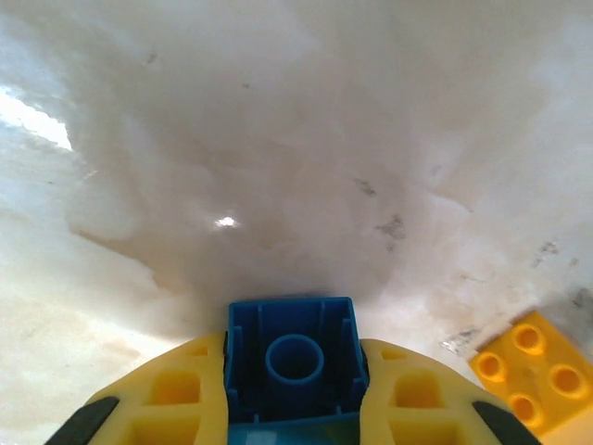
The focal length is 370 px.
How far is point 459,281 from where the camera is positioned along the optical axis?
0.359 feet

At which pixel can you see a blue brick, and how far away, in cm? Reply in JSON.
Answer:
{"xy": [295, 356], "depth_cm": 8.8}

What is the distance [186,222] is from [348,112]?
0.133 ft

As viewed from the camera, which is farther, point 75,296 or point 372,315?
point 372,315

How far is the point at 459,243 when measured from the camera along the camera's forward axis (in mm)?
100

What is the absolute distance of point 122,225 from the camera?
7.6 cm

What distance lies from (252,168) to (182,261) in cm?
2.8

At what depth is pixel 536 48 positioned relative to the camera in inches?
2.86

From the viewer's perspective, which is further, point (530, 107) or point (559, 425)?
point (559, 425)

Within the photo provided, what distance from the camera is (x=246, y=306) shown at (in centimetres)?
9.0

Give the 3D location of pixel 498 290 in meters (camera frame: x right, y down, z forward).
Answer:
(0.067, 0.021, 0.117)

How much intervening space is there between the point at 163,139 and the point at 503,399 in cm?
13.2

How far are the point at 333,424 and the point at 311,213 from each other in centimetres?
4.3

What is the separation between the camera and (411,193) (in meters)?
0.087

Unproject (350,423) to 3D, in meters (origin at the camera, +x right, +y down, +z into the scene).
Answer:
(0.009, 0.031, 0.056)

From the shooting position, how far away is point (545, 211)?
0.100 metres

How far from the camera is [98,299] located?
0.279 ft
